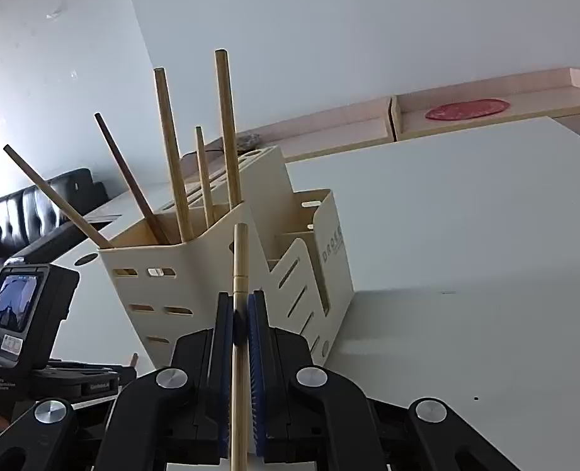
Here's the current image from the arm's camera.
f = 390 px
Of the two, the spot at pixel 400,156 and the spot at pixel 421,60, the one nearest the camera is the spot at pixel 400,156.
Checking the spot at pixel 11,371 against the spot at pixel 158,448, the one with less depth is the spot at pixel 158,448.
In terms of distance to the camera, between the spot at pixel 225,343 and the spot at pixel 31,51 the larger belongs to the spot at pixel 31,51.
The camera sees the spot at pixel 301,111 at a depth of 157.9 cm.
